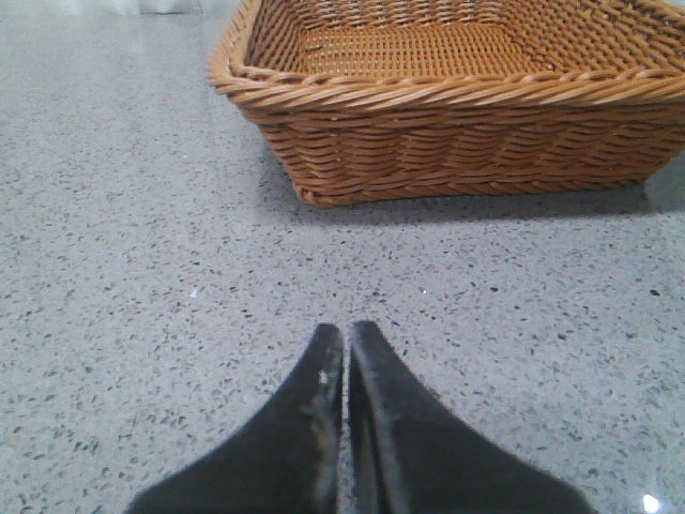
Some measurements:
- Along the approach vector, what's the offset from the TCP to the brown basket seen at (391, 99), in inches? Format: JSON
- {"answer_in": 3.7}
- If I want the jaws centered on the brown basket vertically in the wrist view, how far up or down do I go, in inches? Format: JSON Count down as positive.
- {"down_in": -2.0}
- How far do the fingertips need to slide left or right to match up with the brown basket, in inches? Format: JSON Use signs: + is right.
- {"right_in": 0.7}
